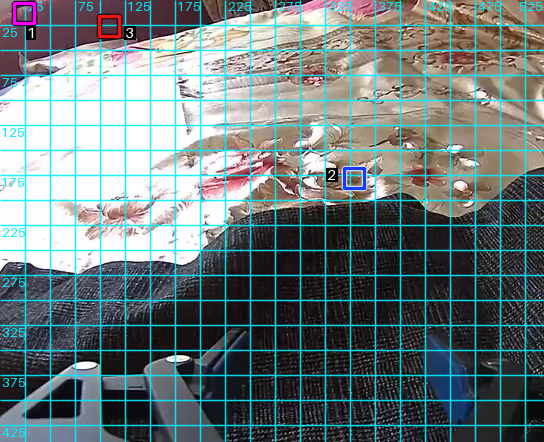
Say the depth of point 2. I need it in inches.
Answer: 15.1 inches
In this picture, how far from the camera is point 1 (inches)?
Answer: 65.0 inches
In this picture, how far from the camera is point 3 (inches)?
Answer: 72.1 inches
